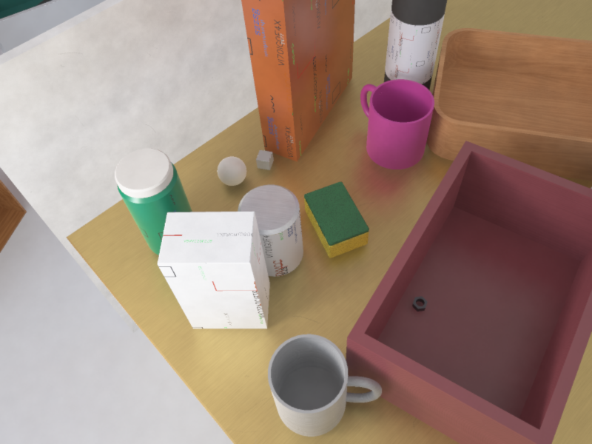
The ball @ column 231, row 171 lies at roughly 765 mm from the camera.
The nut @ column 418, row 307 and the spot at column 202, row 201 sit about 342 mm from each other.
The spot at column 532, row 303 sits 664 mm from the camera.
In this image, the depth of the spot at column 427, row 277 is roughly 692 mm.
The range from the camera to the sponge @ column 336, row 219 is 709 mm.
